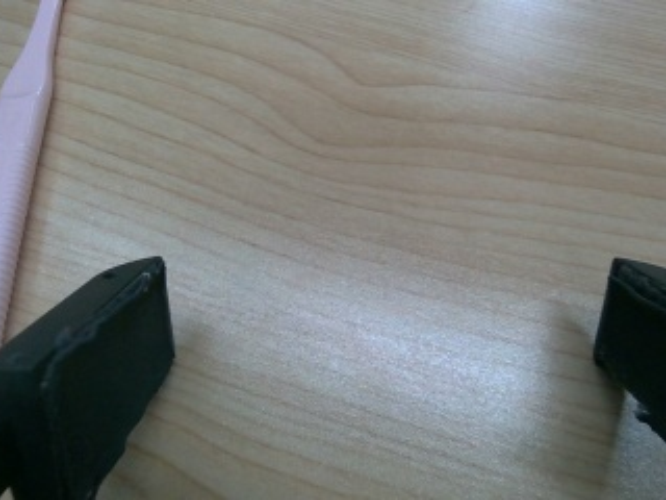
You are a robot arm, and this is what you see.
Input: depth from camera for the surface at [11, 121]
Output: roughly 12.9 cm
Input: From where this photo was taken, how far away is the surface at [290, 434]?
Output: roughly 9.2 cm
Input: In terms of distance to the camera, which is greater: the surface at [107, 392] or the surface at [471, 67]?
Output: the surface at [471, 67]
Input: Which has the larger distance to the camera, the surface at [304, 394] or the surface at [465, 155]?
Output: the surface at [465, 155]
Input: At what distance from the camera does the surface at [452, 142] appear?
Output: roughly 12.4 cm
